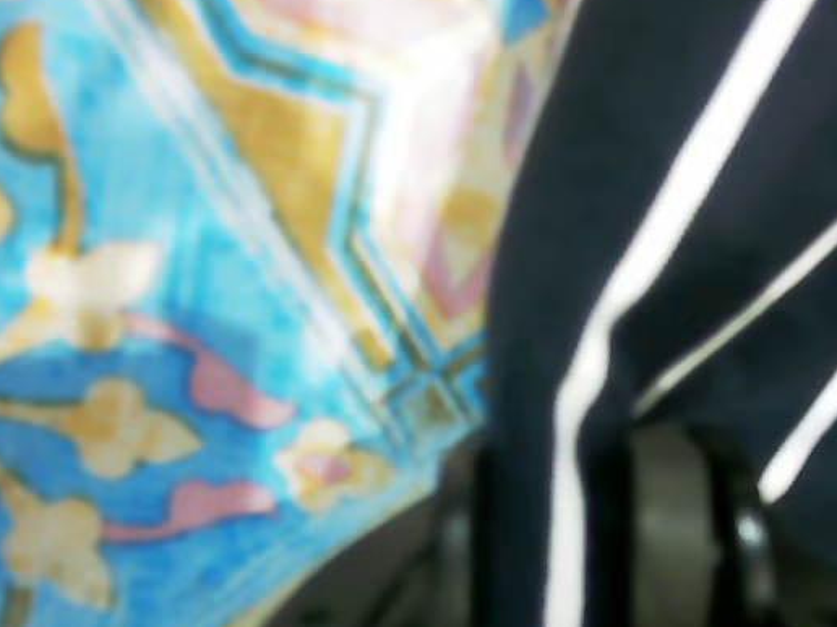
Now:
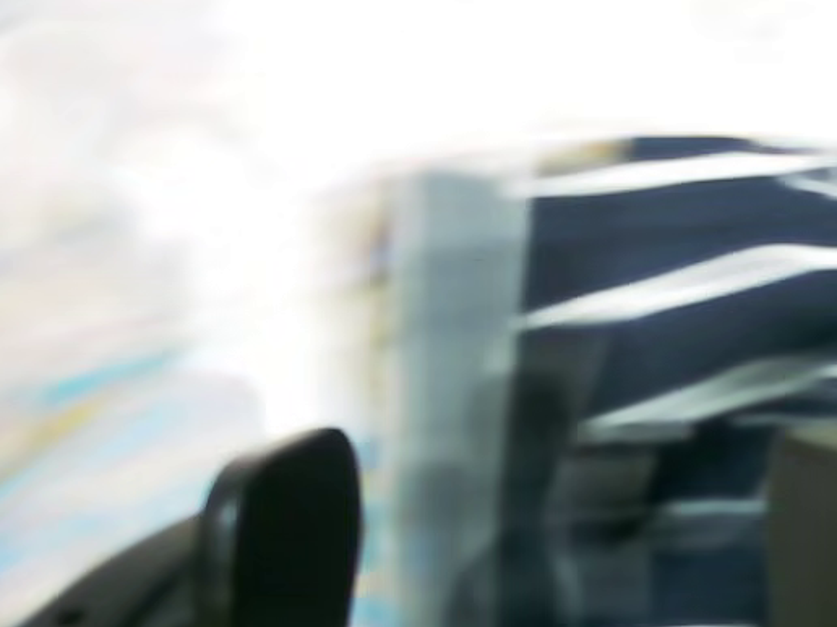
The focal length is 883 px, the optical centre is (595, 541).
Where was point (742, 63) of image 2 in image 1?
out of view
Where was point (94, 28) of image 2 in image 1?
out of view
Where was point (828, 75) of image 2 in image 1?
out of view
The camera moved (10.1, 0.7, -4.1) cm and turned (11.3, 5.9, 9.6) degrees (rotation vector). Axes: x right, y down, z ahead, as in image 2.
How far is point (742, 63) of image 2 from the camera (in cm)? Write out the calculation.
Same point in image 1: out of view, so can't triangulate
Depth by eye ~ 23.7 cm
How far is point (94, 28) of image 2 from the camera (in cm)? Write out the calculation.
Same point in image 1: out of view, so can't triangulate
Depth by eye ~ 17.8 cm
